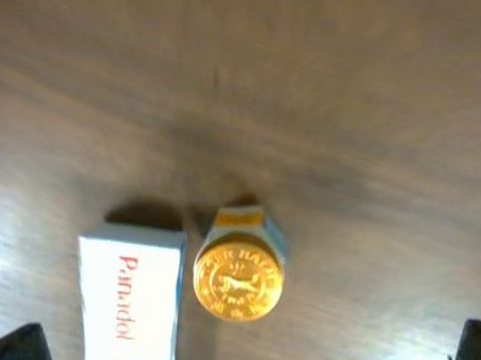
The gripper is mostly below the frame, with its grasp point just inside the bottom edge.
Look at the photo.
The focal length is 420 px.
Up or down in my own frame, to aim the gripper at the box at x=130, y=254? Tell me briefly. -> Move down.
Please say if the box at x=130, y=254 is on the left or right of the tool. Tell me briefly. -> Left, judging by the image.
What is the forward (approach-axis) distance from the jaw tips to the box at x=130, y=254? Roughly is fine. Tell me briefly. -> 10 cm in the pointing direction.
